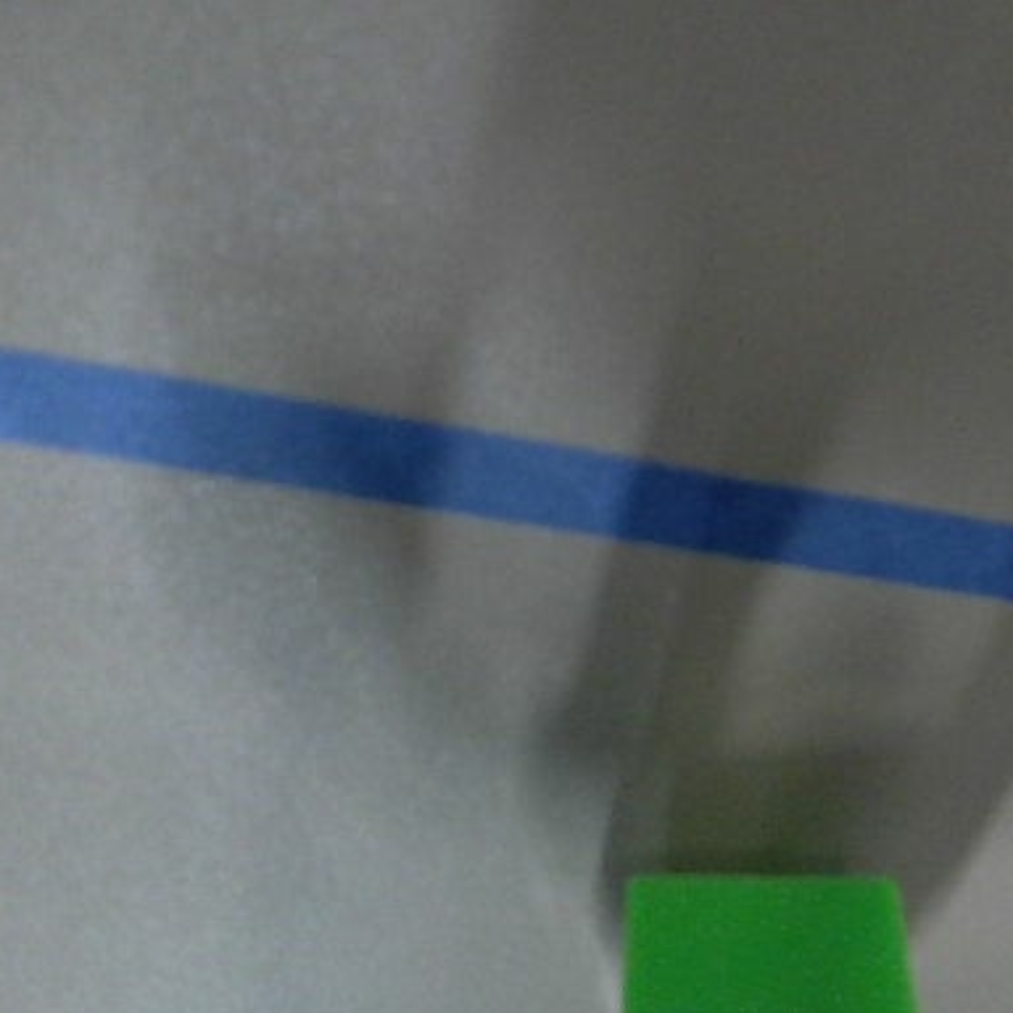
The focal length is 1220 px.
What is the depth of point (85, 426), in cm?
11.3
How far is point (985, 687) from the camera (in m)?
0.145
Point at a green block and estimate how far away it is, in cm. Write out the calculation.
Position in the image: (768, 982)
Edges: (626, 994), (911, 994)
Size in the image = 911 − 626 = 285 px
Real size ≈ 3.3 cm
Distance from the camera = focal length × real size / size in the image = 1220 × 3.3 / 285 = 14.1 cm
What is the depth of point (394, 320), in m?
0.109
